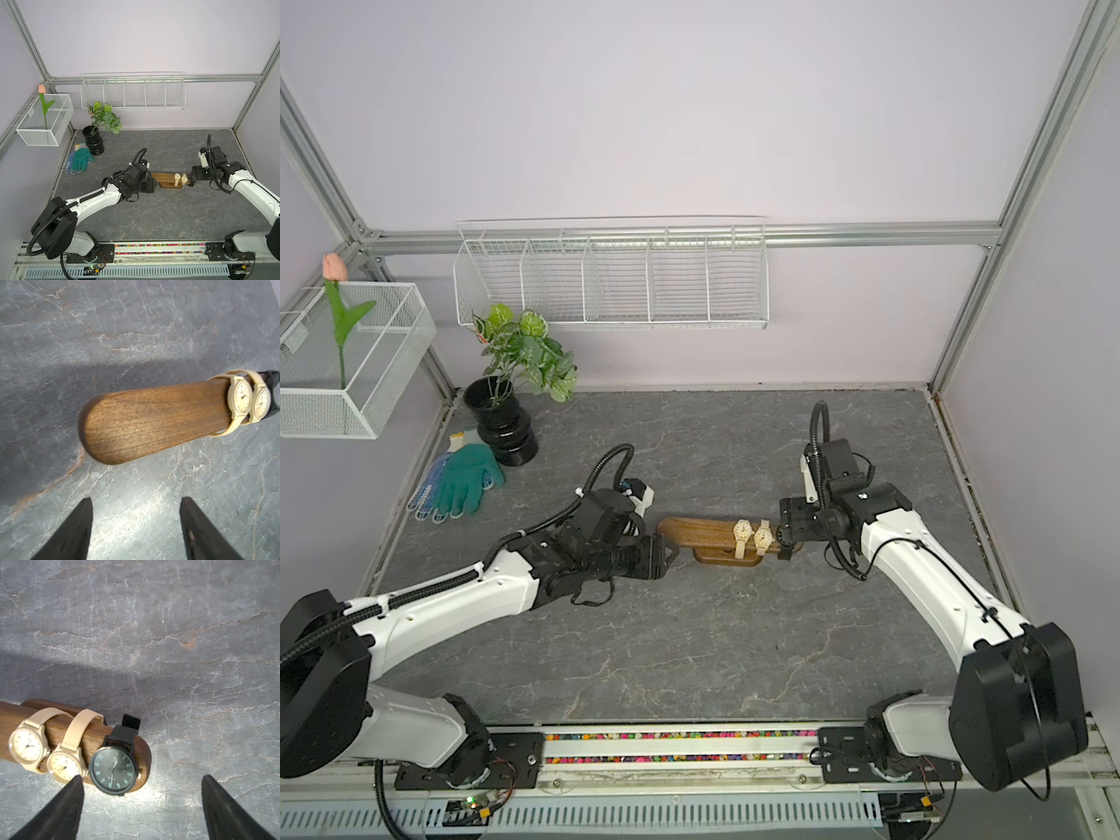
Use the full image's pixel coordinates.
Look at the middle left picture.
In the pointing direction, the distance still to close between the jaws and the black watch @ (x=279, y=393) is 0.114 metres.
The lateral correction needed for the black watch @ (x=279, y=393) is to the right.
In the gripper frame, the vertical correction needed to align with the black watch @ (x=279, y=393) is 0.029 metres up.
